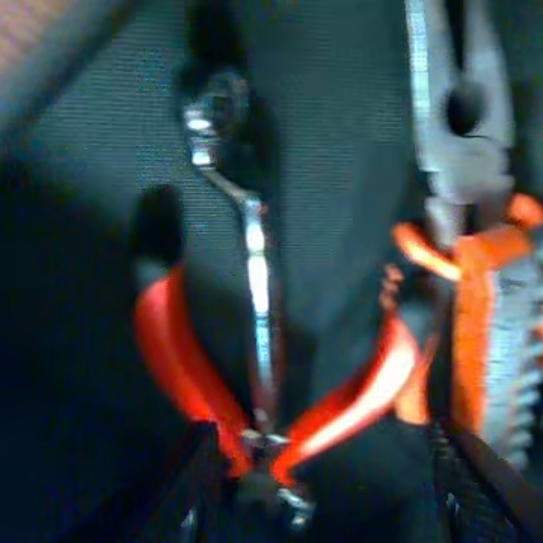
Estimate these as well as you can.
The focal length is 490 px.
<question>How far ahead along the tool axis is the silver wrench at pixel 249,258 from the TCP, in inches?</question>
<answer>~1.7 in</answer>
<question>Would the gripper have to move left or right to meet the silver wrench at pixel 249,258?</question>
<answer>left</answer>
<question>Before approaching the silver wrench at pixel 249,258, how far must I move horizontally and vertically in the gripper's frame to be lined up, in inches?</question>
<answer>left by 0.8 in and up by 0.8 in</answer>
